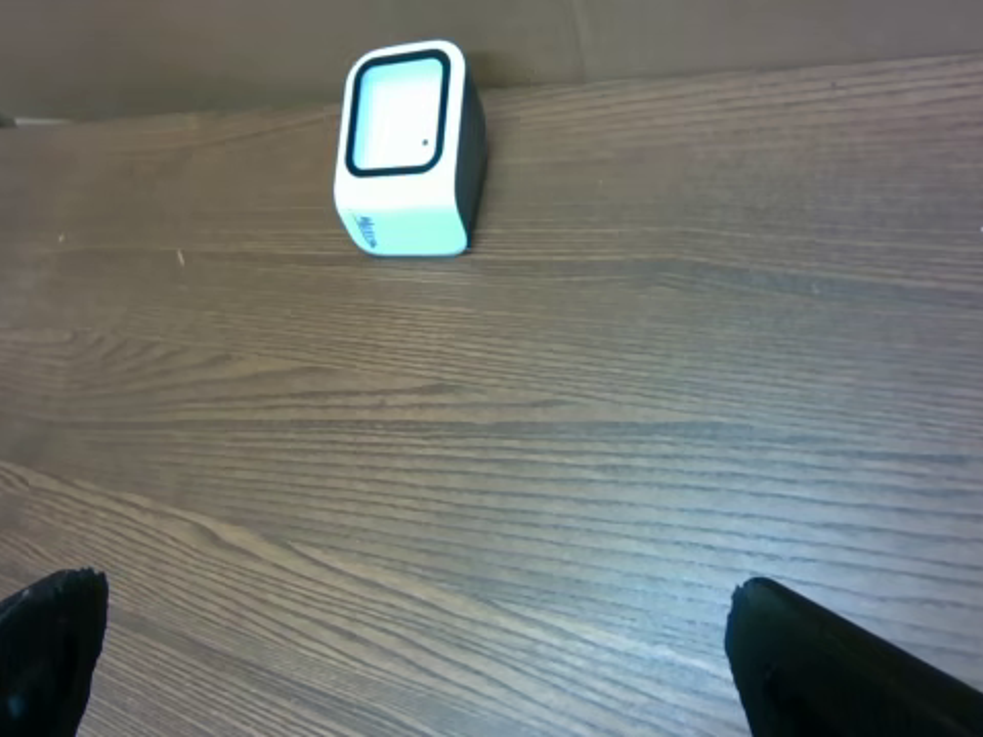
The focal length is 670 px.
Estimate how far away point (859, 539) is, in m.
0.312
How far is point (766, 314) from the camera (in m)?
0.374
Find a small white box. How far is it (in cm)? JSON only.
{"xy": [410, 162], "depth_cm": 43.3}
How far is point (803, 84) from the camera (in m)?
0.428
